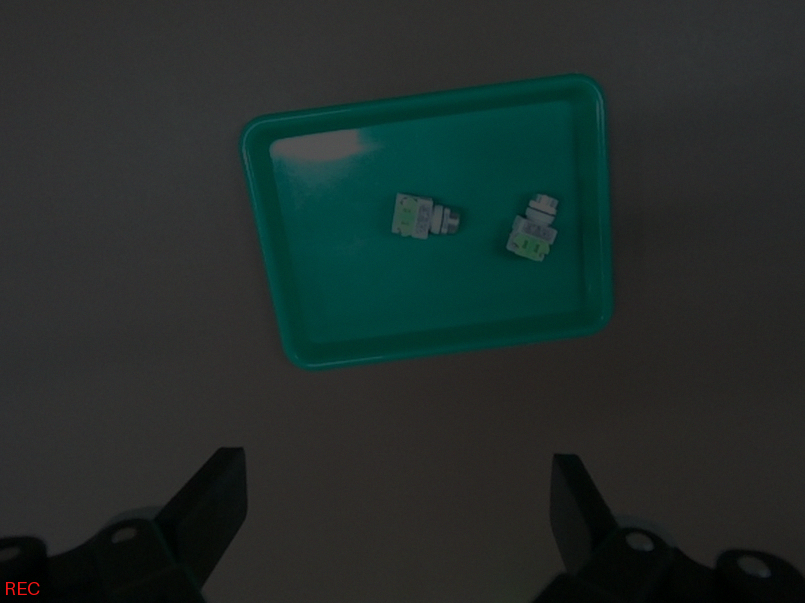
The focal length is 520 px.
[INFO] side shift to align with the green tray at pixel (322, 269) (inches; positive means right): -4.0
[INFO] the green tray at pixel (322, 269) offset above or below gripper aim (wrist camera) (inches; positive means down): -1.9
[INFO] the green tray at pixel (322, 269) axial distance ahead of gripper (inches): 14.6
